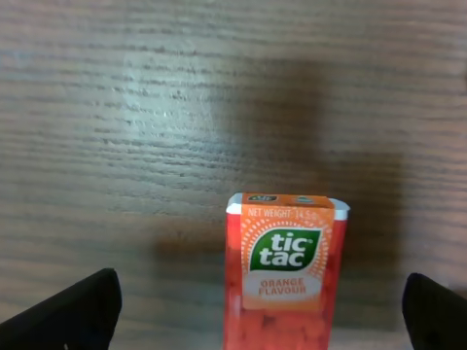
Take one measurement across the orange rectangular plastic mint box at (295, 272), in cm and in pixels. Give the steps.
Physical size ~ 3.5 cm
Edge pixels: (226, 271), (338, 274)
Size in the image = sqrt((338 - 226)**2 + (274 - 271)**2) = 112 px
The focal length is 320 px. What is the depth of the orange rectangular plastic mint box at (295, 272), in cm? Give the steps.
Depth = focal length * physical size / size in the image = 320 * 3.5 / 112 = 10.0 cm
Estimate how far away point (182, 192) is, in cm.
10.9
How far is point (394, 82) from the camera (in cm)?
10.5
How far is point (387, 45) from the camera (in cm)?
10.3
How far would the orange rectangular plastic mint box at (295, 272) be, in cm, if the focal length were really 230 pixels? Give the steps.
Depth = focal length * physical size / size in the image = 230 * 3.5 / 112 = 7.2 cm
